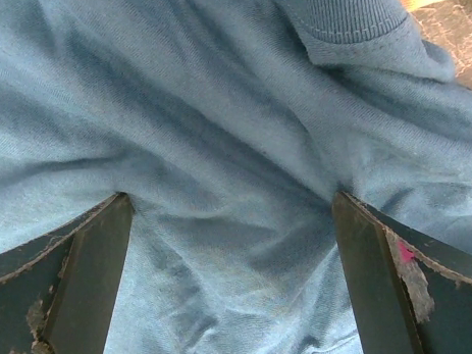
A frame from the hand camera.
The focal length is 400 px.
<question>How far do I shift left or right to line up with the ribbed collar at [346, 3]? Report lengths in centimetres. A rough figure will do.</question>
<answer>3 right</answer>
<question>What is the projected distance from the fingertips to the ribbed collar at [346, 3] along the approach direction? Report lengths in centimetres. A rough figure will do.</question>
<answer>2</answer>
